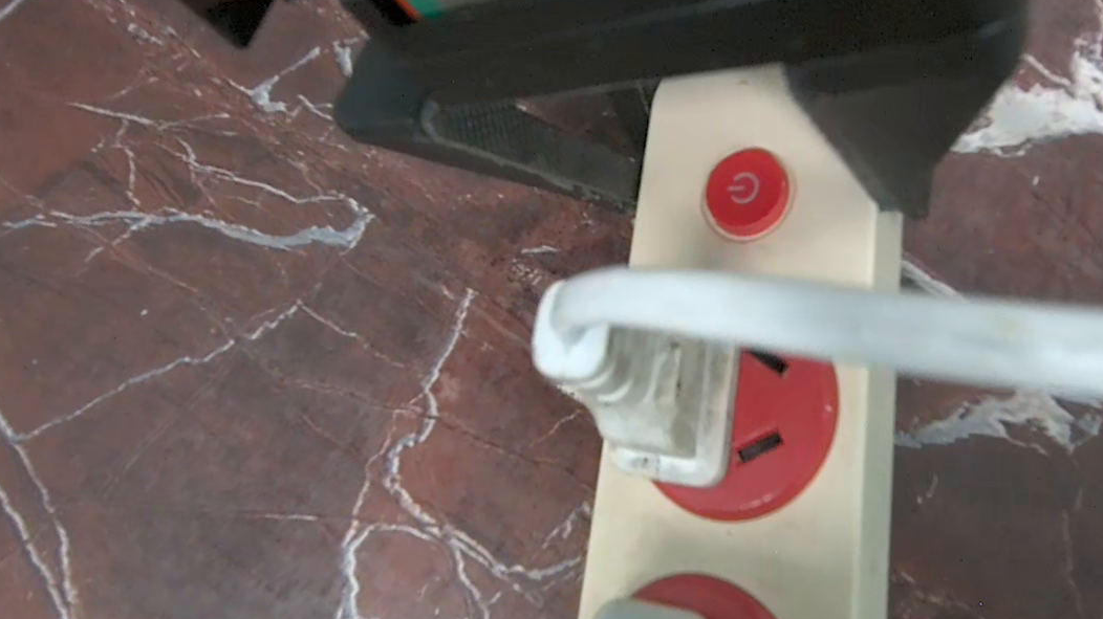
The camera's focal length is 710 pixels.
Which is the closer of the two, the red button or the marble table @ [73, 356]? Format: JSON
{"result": "red button"}
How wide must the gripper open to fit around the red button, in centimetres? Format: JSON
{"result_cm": 1.6}
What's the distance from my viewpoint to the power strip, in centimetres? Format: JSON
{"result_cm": 11.0}
